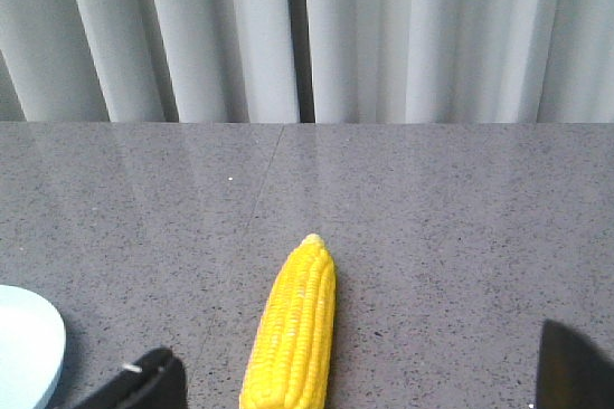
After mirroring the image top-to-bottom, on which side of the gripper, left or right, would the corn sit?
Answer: left
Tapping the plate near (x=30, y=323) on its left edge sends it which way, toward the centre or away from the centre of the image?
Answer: toward the centre
